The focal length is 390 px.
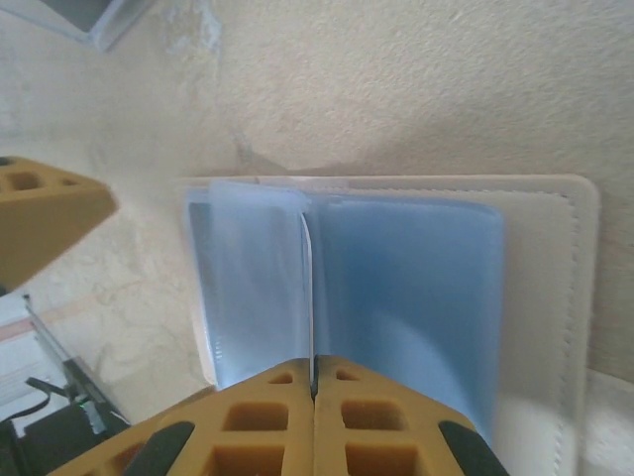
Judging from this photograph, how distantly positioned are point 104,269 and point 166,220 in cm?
13.0

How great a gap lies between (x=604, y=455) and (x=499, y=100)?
0.081m

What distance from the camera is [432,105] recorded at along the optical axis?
93 millimetres

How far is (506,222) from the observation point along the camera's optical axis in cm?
8.8

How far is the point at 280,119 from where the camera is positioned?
0.128 meters

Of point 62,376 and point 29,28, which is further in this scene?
point 62,376

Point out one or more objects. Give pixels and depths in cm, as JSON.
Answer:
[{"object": "thin sleeve", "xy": [306, 288], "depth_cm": 13.1}]

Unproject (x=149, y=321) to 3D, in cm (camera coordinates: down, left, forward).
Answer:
(5.8, 11.1, 26.1)

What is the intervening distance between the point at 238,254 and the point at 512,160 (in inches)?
4.06

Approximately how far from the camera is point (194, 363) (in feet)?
0.745

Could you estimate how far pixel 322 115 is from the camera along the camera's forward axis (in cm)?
11.6

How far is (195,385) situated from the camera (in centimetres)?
23.6

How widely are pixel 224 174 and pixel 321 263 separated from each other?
60mm

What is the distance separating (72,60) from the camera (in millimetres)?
235

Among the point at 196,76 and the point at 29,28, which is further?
the point at 29,28

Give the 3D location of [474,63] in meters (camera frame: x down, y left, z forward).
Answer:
(-0.037, -0.035, 0.084)

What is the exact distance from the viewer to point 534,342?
0.297 ft

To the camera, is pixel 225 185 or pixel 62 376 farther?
pixel 62 376
